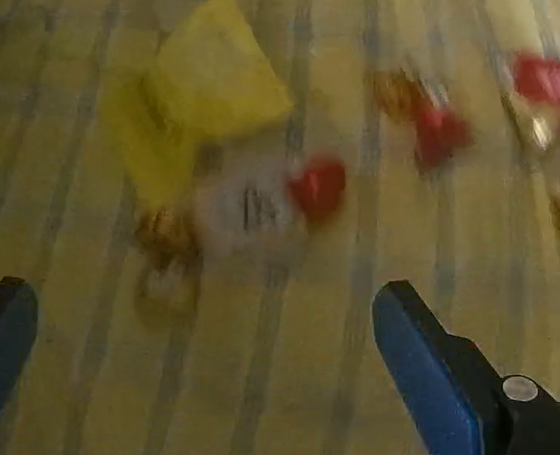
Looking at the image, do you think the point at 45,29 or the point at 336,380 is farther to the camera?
the point at 45,29

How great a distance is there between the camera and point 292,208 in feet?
0.549

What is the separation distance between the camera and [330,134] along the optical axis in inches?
7.38

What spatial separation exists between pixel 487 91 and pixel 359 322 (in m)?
0.102

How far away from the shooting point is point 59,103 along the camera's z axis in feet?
0.644

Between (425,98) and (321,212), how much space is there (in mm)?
57

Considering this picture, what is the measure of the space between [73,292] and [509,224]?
0.529ft

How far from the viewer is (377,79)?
19.1 centimetres

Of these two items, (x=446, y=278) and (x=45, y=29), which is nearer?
(x=446, y=278)

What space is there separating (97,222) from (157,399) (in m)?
0.070

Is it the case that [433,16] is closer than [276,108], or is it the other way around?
[276,108]

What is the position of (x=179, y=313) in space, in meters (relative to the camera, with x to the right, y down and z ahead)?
(-0.034, 0.030, 0.173)

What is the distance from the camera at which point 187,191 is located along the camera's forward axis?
173 millimetres

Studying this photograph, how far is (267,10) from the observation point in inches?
7.96

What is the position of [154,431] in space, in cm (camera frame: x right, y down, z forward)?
(-4.0, 7.2, 16.2)

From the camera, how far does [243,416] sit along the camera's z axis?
6.43 inches

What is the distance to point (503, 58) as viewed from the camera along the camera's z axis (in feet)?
0.627

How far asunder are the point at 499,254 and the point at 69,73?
0.619 ft

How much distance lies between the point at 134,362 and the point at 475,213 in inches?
5.16

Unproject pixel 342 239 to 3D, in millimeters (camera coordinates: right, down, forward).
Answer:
(22, 4, 178)

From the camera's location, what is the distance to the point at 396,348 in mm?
106
